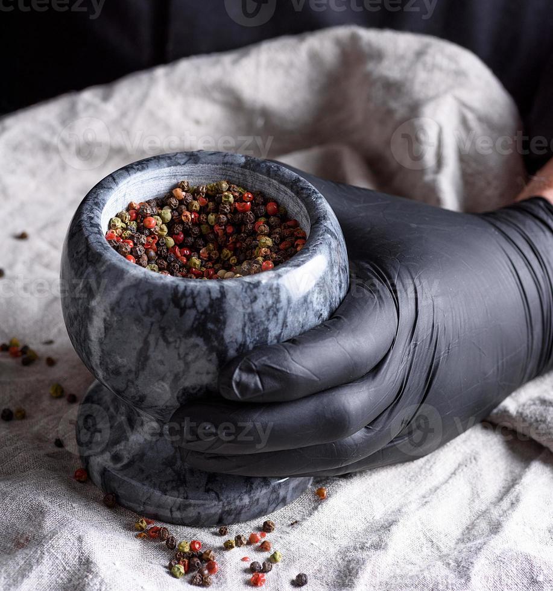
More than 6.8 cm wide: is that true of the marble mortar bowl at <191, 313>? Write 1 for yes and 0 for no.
1
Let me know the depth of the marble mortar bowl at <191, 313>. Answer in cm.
39.8 cm
